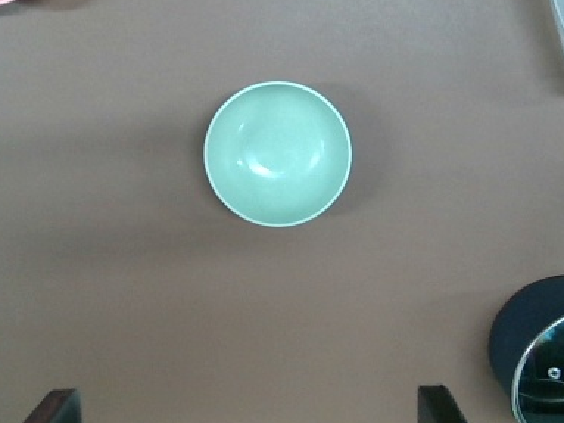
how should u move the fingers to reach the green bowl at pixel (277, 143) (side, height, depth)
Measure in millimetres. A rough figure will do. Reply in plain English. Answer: 3 millimetres right, 55 millimetres up and 404 millimetres forward in the hand's frame.
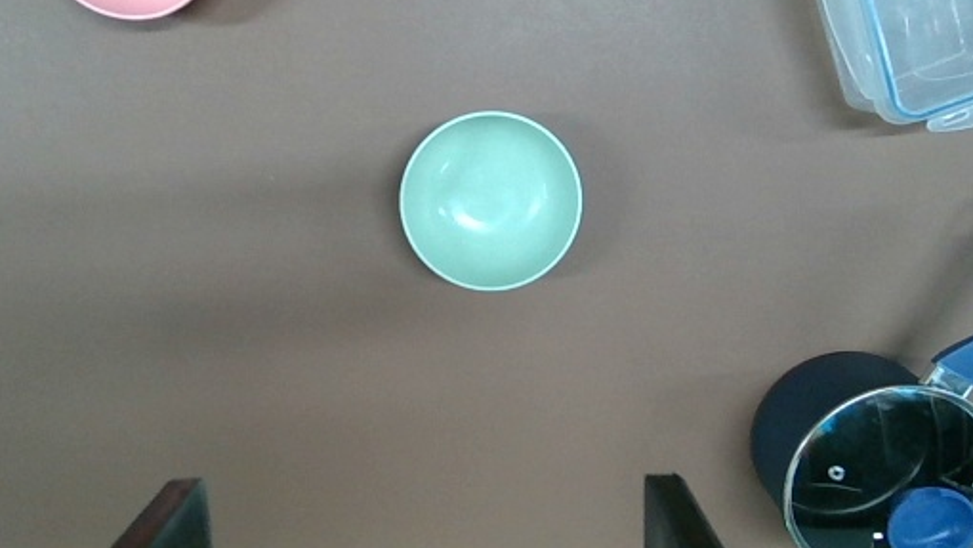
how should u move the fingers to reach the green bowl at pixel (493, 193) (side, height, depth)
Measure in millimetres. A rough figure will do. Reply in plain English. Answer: 27 millimetres right, 29 millimetres up and 429 millimetres forward in the hand's frame.
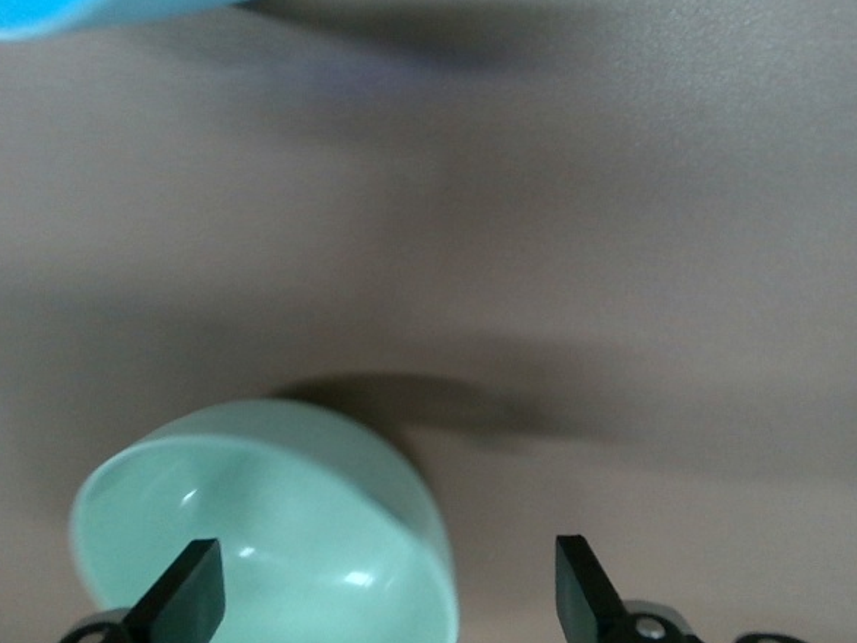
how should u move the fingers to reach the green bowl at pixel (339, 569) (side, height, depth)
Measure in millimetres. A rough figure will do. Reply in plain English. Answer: 26 millimetres left, 44 millimetres down and 66 millimetres forward in the hand's frame.
